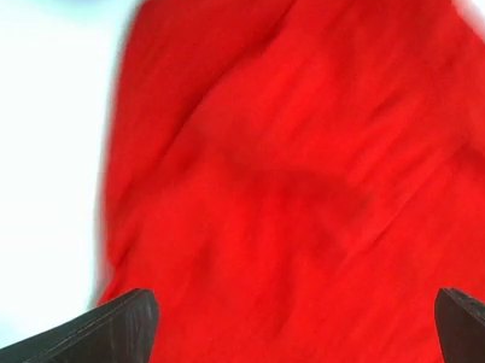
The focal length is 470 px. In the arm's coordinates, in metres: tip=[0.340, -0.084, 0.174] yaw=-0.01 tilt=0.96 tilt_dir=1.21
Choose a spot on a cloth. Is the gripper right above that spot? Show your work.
Cloth: pixel (328, 156)
Going straight down, the gripper lands at: (189, 270)
Offset right in the image ≈ 0.097 m
Offset up in the image ≈ 0.078 m
Image right, in the arm's axes = (cos(yaw), sin(yaw)) = (cos(-0.01), sin(-0.01)) = (1.000, -0.010)
Image up, in the arm's axes = (-sin(yaw), cos(yaw)) = (0.010, 1.000)
Move = offset right × image right + offset up × image up = 0.097 × (1.000, -0.010) + 0.078 × (0.010, 1.000) = (0.098, 0.077) m
New position = tip + move = (0.340, -0.084) + (0.098, 0.077) = (0.438, -0.007) m
Distance to move = √(0.098² + 0.077²) = 0.125 m
Lined up (within 0.02 m)? 0.125 ≥ 0.02, so no
